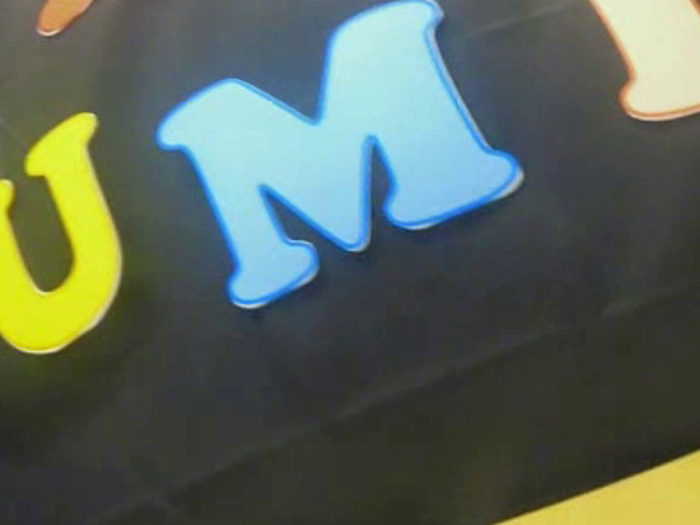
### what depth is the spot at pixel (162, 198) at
0.78 m.

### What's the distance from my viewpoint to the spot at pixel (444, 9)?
0.67 m.

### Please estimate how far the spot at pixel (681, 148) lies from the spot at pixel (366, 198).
0.38 m.

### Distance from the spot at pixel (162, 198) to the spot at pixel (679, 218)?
0.66 m.

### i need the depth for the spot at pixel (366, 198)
0.69 m.

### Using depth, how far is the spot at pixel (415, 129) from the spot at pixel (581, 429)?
0.47 m.

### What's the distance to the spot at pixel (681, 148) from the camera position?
0.59 m.

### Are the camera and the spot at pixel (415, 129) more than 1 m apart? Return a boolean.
False

